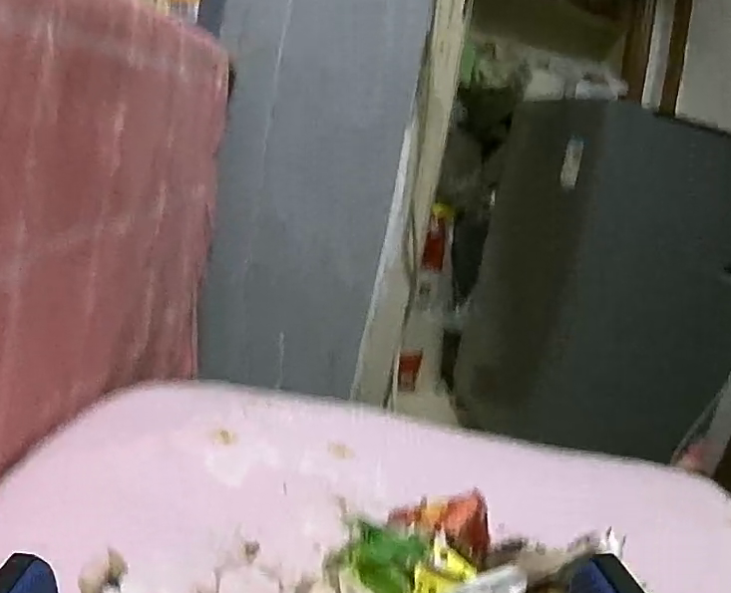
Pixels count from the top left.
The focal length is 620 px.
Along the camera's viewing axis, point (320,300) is 74.0 cm out.
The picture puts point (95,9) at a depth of 25.6 cm.
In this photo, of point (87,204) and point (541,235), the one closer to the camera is point (87,204).
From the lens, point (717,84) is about 146.2 cm away.
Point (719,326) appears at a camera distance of 116.9 cm.
